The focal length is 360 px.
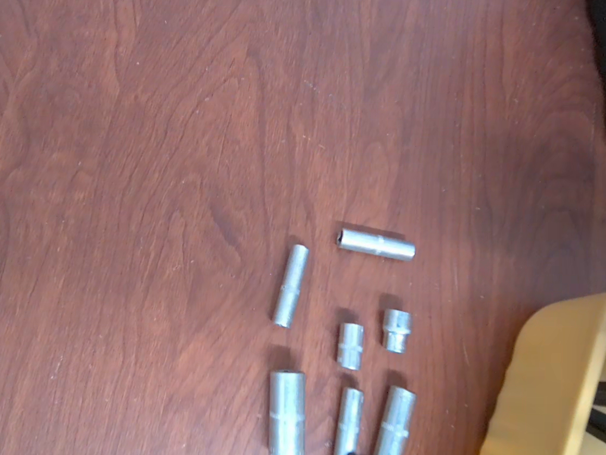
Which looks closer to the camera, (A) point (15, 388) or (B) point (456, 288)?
(A) point (15, 388)

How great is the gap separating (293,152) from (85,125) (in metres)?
0.14

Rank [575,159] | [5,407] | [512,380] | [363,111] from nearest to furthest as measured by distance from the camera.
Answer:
[5,407]
[512,380]
[363,111]
[575,159]

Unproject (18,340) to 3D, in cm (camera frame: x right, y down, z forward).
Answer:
(-16.4, 6.1, 18.3)

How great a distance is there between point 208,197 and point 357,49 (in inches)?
5.90

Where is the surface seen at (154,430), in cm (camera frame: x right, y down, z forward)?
(-8.5, 10.9, 19.0)

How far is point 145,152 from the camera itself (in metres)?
0.23

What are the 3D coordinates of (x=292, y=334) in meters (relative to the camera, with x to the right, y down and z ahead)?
(-0.008, 0.062, 0.222)

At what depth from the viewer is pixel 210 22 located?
0.852ft

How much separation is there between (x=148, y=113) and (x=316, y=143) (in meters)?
0.11

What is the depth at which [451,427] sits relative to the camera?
232mm

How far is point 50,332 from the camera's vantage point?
0.19 meters

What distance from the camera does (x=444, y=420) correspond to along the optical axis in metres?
0.23

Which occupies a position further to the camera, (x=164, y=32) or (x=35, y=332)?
(x=164, y=32)

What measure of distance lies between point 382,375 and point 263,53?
0.22m

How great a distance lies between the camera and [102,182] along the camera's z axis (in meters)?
0.21

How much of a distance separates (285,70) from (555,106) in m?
0.20

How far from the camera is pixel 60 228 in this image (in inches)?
7.99

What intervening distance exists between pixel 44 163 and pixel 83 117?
3.7 centimetres

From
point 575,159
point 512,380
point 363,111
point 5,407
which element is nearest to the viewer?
point 5,407

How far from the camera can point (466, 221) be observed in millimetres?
269

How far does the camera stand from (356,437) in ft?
0.68

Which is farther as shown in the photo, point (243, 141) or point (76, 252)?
point (243, 141)
